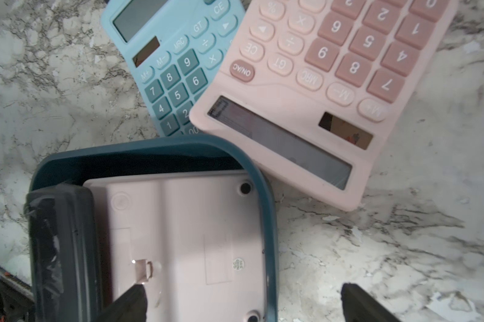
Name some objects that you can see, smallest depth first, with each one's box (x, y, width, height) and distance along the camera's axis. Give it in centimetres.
1. pink calculator: [190, 0, 268, 210], 13.3 cm
2. blue calculator: [101, 0, 144, 136], 17.5 cm

